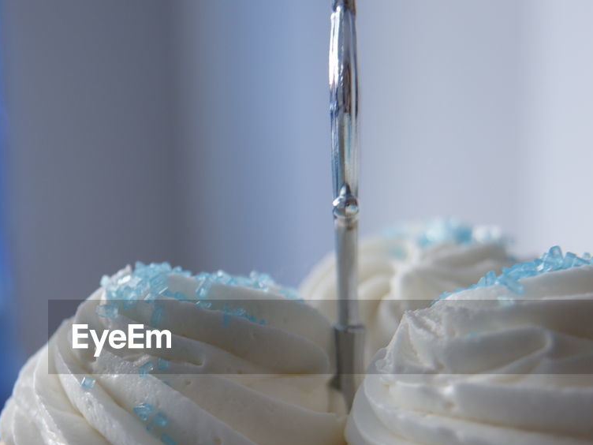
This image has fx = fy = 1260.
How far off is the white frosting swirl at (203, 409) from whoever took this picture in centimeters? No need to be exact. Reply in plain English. The depth at the white frosting swirl at (203, 409) is 23 cm.
